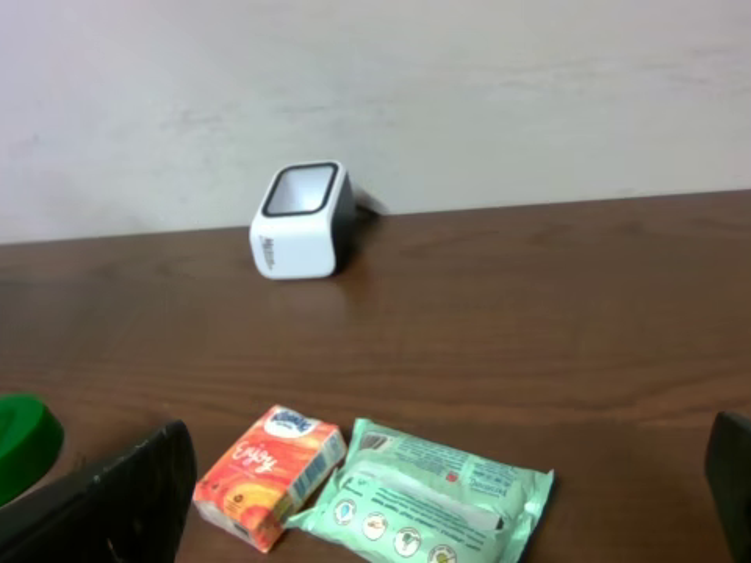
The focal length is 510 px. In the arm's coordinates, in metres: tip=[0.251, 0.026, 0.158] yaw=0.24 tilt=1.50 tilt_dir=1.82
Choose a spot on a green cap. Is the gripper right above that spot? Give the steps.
Green cap: at (5, 432)
Where the gripper would land: below the picture
Gap right in the picture ~ -0.237 m
Gap up in the picture ~ 0.119 m
Picture right, in the arm's axes = (cos(yaw), sin(yaw)) = (cos(0.24), sin(0.24)) = (0.971, 0.238)
Picture up, in the arm's axes = (-sin(yaw), cos(yaw)) = (-0.238, 0.971)
Move = gap right * picture right + gap up * picture up = -0.237 * (0.971, 0.238) + 0.119 * (-0.238, 0.971) = (-0.258, 0.059) m
Target = tip + move = (0.251, 0.026) + (-0.258, 0.059) = (-0.007, 0.085) m
Length of the move = sqrt((-0.258)**2 + 0.059**2) = 0.265 m
Lined up (within 0.02 m)? 0.265 >= 0.02, so no
